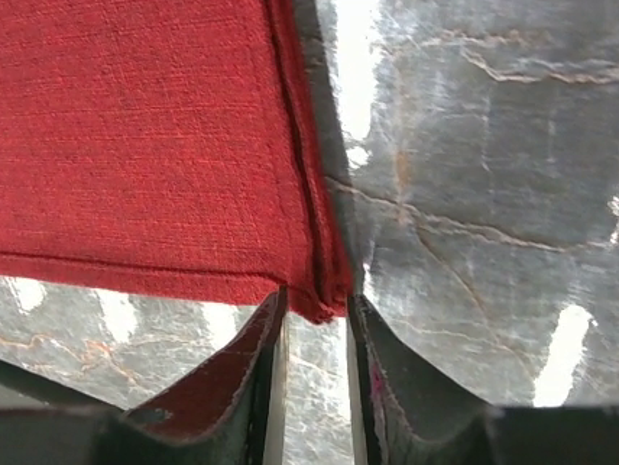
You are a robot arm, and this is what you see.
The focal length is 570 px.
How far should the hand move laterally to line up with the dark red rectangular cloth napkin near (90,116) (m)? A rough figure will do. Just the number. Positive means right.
-0.07
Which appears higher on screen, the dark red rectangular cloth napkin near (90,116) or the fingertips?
the dark red rectangular cloth napkin near (90,116)
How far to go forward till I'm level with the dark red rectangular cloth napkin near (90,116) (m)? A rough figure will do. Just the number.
0.05
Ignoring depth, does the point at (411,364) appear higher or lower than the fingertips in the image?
lower
